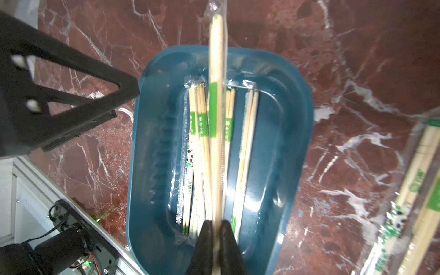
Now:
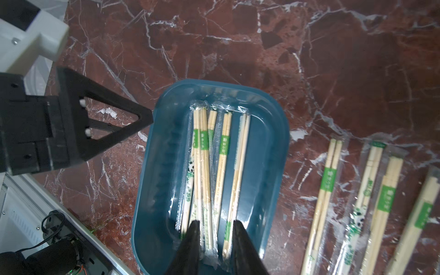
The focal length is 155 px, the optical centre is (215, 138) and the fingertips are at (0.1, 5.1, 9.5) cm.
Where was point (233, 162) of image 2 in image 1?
[238, 150]
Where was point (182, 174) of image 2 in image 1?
[180, 163]
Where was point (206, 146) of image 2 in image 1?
[206, 132]
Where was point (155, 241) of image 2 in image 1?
[157, 234]
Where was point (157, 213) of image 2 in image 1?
[155, 206]
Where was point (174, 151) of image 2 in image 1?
[170, 138]
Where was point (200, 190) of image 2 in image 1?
[201, 182]
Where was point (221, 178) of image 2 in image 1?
[225, 169]
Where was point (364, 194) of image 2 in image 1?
[410, 189]
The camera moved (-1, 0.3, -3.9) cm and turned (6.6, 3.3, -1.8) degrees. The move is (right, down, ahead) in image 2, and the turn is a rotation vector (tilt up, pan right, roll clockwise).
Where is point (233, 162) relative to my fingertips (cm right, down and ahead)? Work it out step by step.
Match in image 1: (238, 150)
Lens distortion: small
With the camera's turn undone = (238, 150) rotated by (-6.6, -3.3, 1.8) degrees = (229, 169)
Shift in y = 169 - 162 = 7 px, too small to triangulate
Depth ≈ 23.2 cm
Right of the camera ≈ 2.7 cm
Down from the camera ≈ 3.4 cm
Offset = (right, down, depth) - fingertips = (2.7, 3.4, 23.2) - (0.1, 5.1, 9.5) = (2.6, -1.7, 13.7) cm
Would closing now pinch that exact spot? no
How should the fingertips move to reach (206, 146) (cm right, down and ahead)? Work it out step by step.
Match in image 1: (206, 132)
Lens distortion: small
With the camera's turn undone = (206, 132) rotated by (-6.6, -3.3, 1.8) degrees = (197, 149)
Shift in x = 197 - 206 = -9 px, too small to triangulate
Depth ≈ 23.4 cm
Right of the camera = (x - centre x) · depth / focal length = (206 - 215) · 23.4 / 155 = -1.4 cm
Down from the camera = (y - centre y) · depth / focal length = (146 - 138) · 23.4 / 155 = 1.2 cm
Offset = (right, down, depth) - fingertips = (-1.4, 1.2, 23.4) - (0.1, 5.1, 9.5) = (-1.5, -3.9, 13.9) cm
Would closing now pinch that exact spot? no
